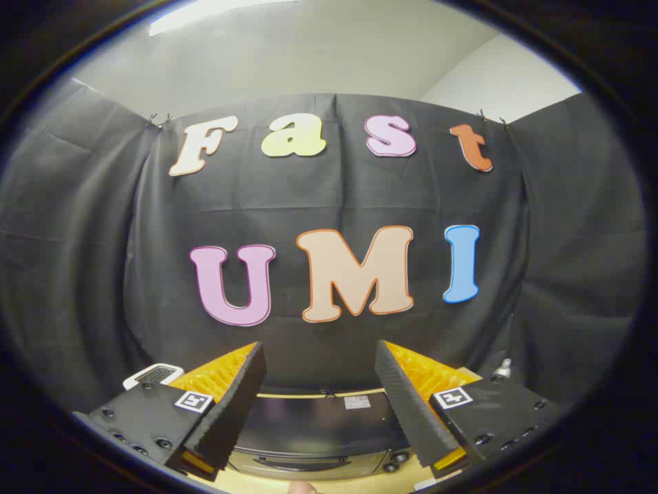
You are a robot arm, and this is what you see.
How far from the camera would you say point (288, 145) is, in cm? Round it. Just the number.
72

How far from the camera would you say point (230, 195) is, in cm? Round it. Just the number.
69

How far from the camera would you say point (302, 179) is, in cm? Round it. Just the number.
70

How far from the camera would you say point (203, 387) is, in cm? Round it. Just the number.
7

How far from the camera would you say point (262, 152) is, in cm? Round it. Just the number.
71

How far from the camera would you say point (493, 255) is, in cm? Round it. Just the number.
72

